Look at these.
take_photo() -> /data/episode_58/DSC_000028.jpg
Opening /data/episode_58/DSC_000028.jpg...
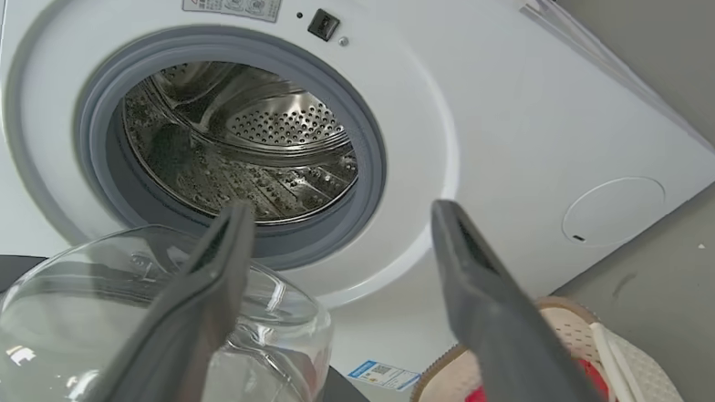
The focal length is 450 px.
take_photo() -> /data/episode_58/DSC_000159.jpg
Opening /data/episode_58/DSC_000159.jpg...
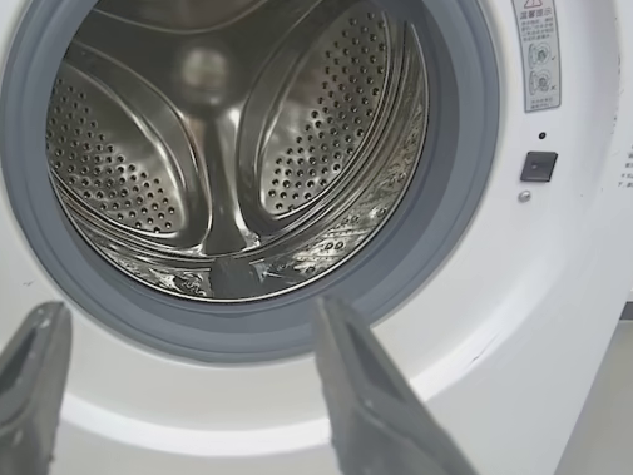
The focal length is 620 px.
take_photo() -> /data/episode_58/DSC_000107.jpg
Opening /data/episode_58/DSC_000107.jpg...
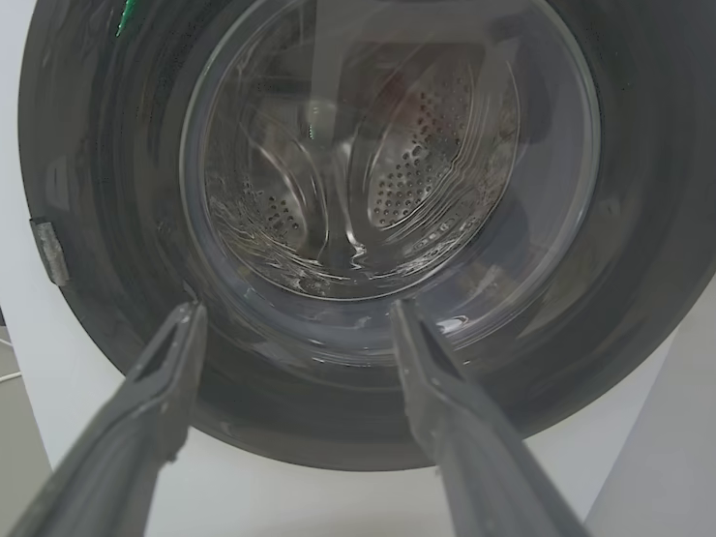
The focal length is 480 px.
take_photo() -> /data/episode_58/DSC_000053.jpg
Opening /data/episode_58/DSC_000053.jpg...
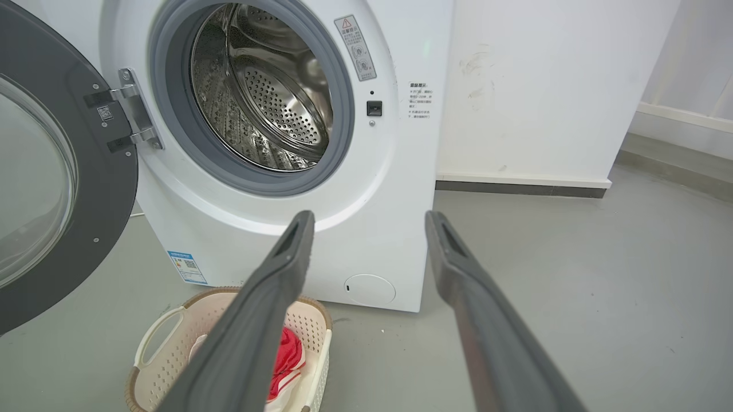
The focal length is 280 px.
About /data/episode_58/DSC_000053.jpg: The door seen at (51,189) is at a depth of 0.390 metres.
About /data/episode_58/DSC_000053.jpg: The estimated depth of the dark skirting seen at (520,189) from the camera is 1.073 metres.
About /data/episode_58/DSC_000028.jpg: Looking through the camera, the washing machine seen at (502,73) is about 0.410 metres away.
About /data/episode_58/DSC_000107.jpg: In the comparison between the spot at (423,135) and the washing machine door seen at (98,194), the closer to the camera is the washing machine door seen at (98,194).
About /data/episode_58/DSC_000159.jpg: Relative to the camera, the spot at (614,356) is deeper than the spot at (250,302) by 0.679 metres.
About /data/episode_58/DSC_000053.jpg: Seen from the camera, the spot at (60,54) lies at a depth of 0.368 metres.
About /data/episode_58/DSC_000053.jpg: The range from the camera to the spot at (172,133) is 0.509 metres.
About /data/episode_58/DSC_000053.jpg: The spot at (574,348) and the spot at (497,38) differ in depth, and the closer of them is the spot at (574,348).
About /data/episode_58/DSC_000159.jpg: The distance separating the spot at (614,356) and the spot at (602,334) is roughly 0.743 metres.
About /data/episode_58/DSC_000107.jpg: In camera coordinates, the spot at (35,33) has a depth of 0.260 metres.
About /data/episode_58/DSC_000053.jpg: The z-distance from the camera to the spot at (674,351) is 0.560 metres.
